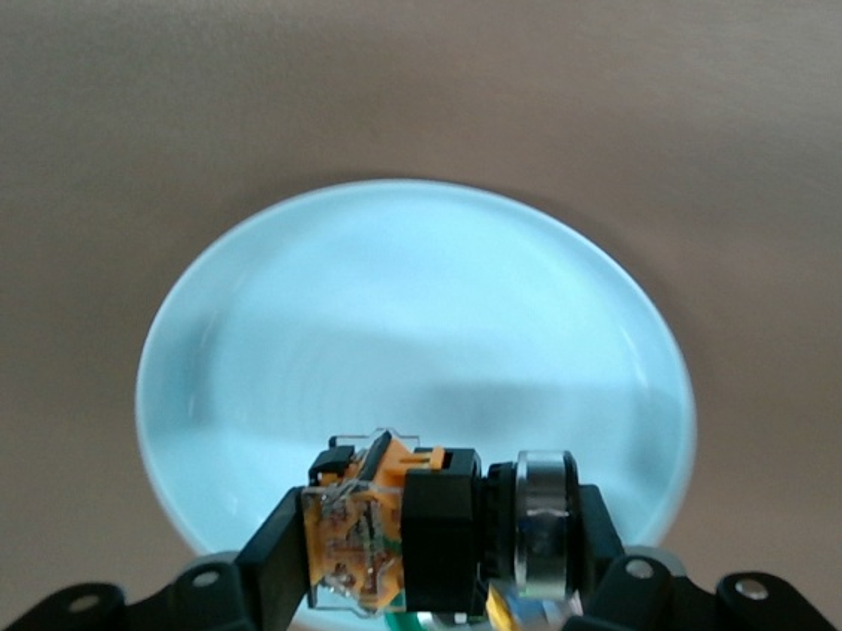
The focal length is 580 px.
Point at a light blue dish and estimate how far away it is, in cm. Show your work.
Position in the image: (435, 312)
Edge pixels: (139, 370), (680, 357)
Size in the image = sqrt((680 - 139)**2 + (370 - 357)**2) = 541 px
Real size ~ 17.9 cm
Depth = focal length * real size / size in the image = 580 * 17.9 / 541 = 19.2 cm
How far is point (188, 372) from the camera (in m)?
0.204
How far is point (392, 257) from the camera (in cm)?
19.2
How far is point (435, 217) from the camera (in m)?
0.186
